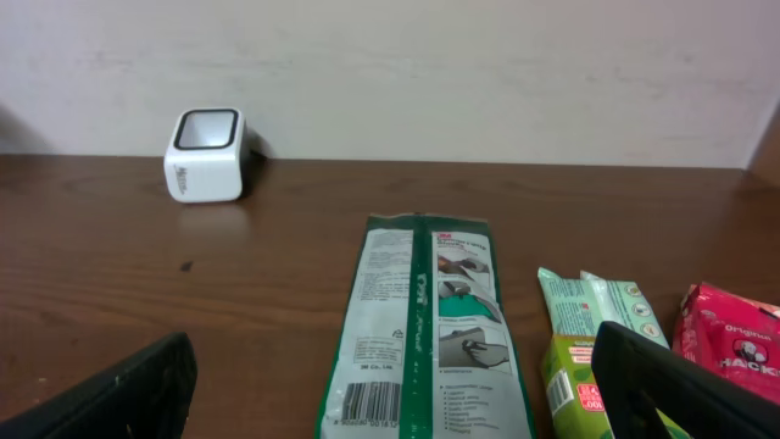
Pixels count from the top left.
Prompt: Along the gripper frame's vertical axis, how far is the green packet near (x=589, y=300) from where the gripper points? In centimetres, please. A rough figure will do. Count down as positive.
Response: 12

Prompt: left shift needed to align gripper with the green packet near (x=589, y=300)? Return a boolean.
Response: false

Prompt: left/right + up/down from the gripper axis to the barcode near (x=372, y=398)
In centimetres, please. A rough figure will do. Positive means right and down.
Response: -1, 14

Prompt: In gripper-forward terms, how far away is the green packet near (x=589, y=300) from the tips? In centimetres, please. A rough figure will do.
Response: 19

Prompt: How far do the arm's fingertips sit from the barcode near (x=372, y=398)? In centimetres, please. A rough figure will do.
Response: 18

